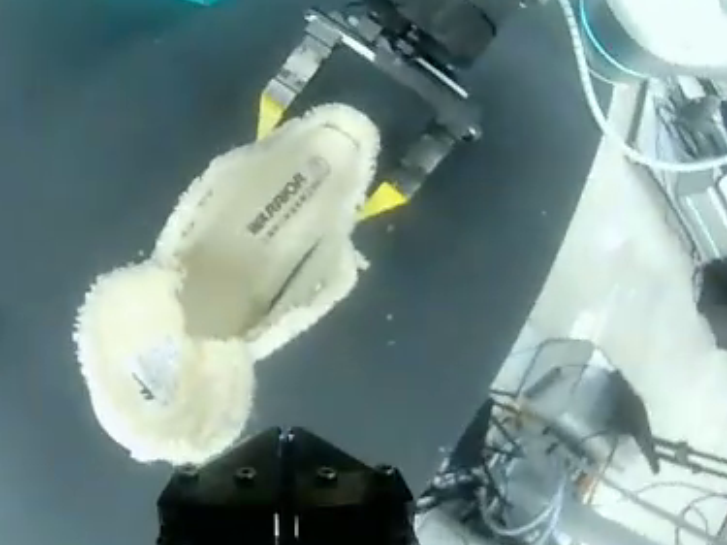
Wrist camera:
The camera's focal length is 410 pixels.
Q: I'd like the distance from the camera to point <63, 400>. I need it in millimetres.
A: 229 millimeters.
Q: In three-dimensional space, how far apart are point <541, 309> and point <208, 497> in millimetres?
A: 1302 millimeters.
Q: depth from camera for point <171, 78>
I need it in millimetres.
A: 273 millimeters.
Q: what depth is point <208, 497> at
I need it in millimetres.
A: 73 millimeters.
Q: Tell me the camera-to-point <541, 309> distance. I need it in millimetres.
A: 1223 millimeters.
